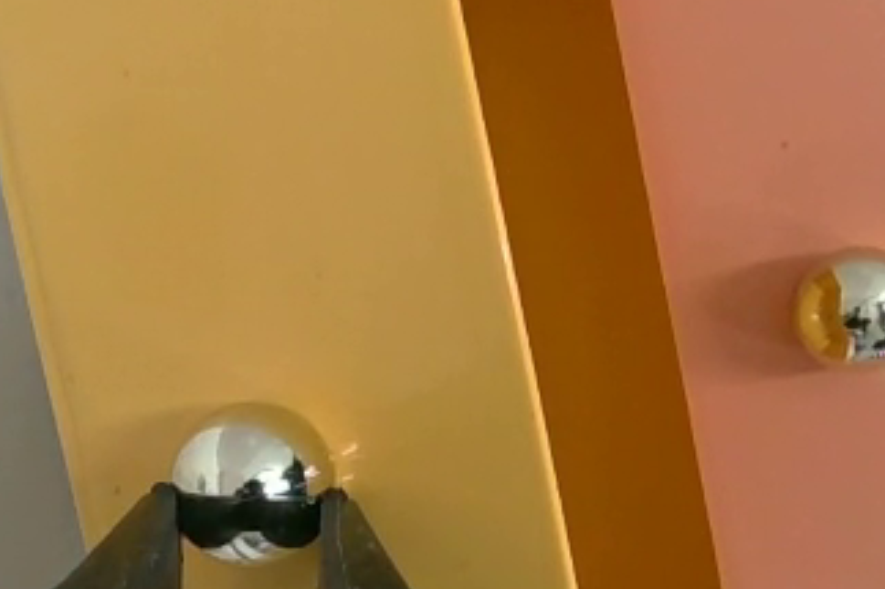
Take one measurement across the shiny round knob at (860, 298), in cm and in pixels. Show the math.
Real span ~ 2.1 cm
Edge pixels: (860, 253), (860, 362)
Span in the image = 362 - 253 = 109 px
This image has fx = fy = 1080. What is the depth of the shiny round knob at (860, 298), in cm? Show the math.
Distance from the camera = focal length * real span / span in the image = 1080 * 2.1 / 109 = 20.8 cm
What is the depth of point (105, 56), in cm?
16.0
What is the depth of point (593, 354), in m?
0.247
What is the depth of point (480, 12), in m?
0.244
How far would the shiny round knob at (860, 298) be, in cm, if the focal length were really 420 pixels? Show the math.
Distance from the camera = focal length * real span / span in the image = 420 * 2.1 / 109 = 8.1 cm
